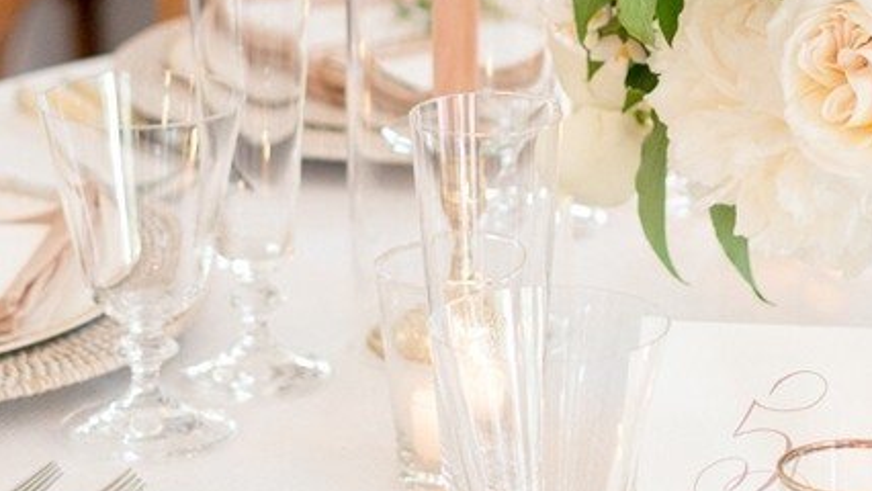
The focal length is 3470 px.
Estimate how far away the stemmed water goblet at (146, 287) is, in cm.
138.3
